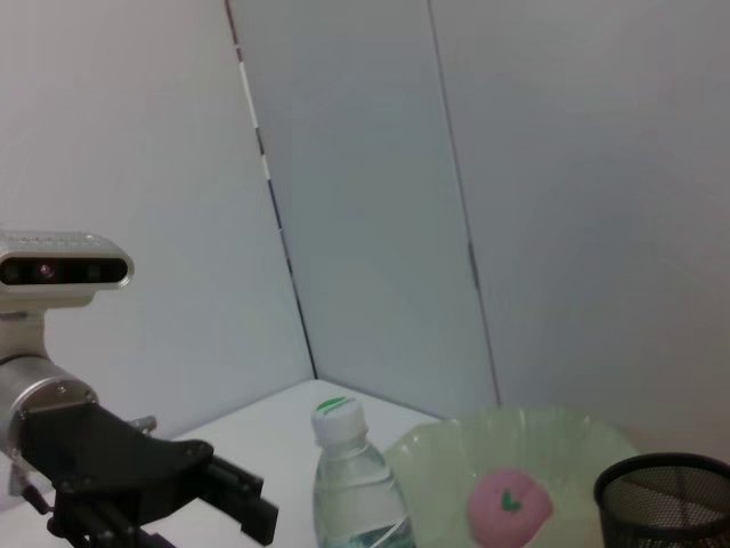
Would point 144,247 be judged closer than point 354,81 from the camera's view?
No

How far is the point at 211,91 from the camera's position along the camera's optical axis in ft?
3.079

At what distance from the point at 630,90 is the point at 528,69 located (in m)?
0.092

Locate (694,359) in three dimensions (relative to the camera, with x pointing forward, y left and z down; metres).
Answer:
(0.504, -0.232, 0.060)

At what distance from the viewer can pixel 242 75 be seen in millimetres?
960

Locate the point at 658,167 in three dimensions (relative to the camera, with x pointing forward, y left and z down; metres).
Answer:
(0.481, -0.197, -0.075)

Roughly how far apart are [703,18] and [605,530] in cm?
31.3

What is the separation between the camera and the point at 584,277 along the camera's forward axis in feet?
1.847

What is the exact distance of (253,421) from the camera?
0.915m

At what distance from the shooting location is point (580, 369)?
1.961ft

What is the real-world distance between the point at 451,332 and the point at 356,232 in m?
0.183

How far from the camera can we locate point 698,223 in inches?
18.50

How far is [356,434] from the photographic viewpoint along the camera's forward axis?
0.412 meters

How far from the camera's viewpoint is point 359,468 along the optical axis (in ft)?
1.370

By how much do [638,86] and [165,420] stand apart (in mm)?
717

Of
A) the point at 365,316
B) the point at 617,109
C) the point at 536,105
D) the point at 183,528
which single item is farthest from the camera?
the point at 365,316

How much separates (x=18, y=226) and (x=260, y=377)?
372mm

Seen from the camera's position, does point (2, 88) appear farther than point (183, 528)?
Yes

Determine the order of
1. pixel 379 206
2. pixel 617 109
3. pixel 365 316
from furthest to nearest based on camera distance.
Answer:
pixel 365 316, pixel 379 206, pixel 617 109

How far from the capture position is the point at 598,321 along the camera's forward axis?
56.5cm

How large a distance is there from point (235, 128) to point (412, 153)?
14.02 inches

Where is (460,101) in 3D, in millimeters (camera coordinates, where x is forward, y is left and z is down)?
(620, -78, -156)

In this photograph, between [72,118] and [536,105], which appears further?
[72,118]
